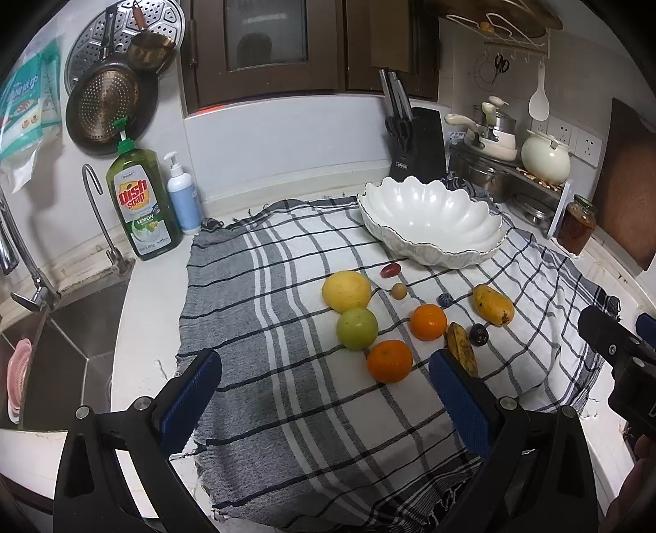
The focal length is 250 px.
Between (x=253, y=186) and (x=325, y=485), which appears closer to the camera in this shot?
(x=325, y=485)

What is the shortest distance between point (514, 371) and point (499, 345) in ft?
0.143

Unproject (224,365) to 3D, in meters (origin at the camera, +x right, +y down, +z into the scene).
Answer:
(-0.119, 0.103, 0.269)

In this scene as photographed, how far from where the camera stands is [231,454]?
0.191m

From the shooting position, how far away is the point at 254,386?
0.252 meters

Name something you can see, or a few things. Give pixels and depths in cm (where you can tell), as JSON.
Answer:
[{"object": "green apple", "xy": [357, 329], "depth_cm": 26.7}, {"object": "white pump bottle", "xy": [183, 199], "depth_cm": 43.9}, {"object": "yellow lemon", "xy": [347, 290], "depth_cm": 29.6}, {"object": "sink", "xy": [62, 353]}, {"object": "green dish soap bottle", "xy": [142, 203], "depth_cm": 36.7}, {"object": "white scalloped bowl", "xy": [431, 215], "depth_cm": 50.5}]

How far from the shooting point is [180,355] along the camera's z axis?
274mm

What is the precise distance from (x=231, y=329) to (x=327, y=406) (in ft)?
0.525

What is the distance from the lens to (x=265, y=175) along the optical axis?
0.563 meters

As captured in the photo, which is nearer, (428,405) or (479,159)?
(428,405)

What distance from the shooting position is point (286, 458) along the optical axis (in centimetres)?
19.2

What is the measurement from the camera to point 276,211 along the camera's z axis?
21.04 inches

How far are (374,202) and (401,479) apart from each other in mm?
466

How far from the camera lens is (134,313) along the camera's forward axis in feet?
1.091

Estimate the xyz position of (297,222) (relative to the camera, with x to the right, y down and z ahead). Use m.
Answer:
(-0.058, -0.116, 0.510)

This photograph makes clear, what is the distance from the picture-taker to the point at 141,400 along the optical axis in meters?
0.062

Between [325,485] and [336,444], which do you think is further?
[336,444]

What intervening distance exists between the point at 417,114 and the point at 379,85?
181 mm
